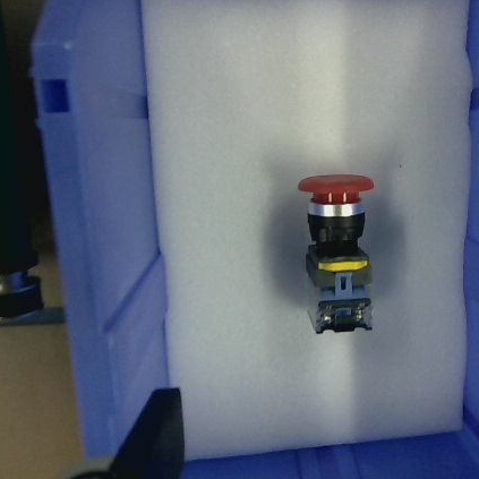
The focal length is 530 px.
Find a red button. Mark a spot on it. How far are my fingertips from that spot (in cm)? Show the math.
Where the fingertips would meet: pixel (338, 396), depth ≈ 16.0 cm
Red button: pixel (332, 189), depth ≈ 26.5 cm
Forward = object depth - fingertip depth = 26.5 - 16.0 = 10.5 cm
Right of the fingertips ≈ 0.4 cm
Down from the fingertips ≈ -6.6 cm
Distance = √(forward² + right² + down²) = √(10.5² + 0.4² + (-6.6)²) = 12.4 cm
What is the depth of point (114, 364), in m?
0.194
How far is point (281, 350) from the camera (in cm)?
30.9
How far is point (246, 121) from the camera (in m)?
0.290
